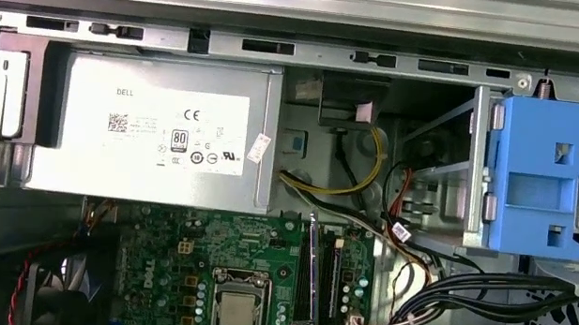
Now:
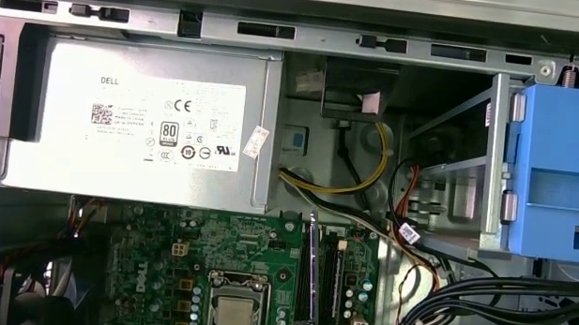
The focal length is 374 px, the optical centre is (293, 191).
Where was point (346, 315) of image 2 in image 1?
[343, 309]
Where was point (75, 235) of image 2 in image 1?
[88, 234]
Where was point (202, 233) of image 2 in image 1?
[206, 232]
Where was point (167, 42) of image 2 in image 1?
[178, 57]
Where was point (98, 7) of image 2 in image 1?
[115, 26]
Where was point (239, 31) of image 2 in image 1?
[244, 47]
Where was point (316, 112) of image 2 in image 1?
[315, 119]
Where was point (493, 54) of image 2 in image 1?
[474, 69]
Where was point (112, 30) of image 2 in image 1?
[127, 46]
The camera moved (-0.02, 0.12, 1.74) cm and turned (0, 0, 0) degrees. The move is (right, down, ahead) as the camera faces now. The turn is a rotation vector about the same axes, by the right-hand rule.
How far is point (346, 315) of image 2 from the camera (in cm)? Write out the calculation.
Same point in image 1: (343, 309)
Lens distortion: small
Corrected for the turn = (343, 309) rotated by (0, 0, 0) degrees = (343, 309)
Disparity in y = 309 - 315 = -6 px, too small to triangulate
Depth ≈ 30.9 cm
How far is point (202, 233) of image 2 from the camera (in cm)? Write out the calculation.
Same point in image 1: (206, 232)
Lens distortion: small
Corrected for the turn = (206, 232) rotated by (0, 0, 0) degrees = (206, 232)
Disparity in x = 206 - 202 = 4 px, too small to triangulate
Depth ≈ 32.2 cm
